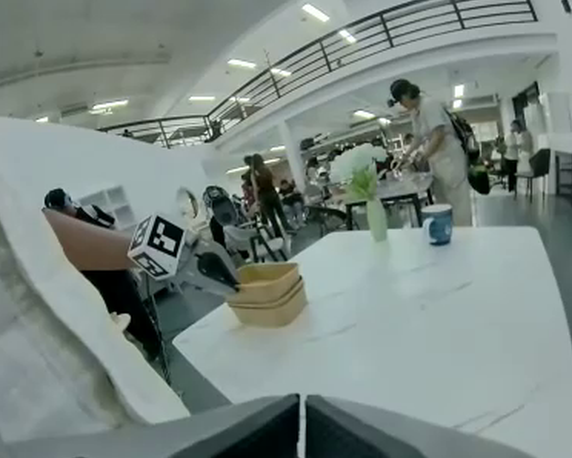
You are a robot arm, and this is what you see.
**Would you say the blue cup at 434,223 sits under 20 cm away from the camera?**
nope

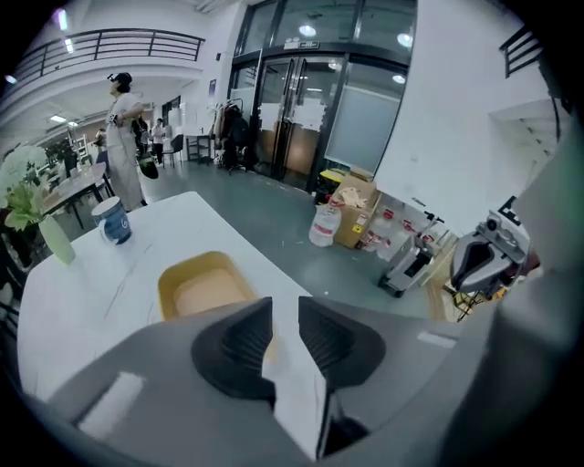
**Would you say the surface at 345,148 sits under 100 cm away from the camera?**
nope

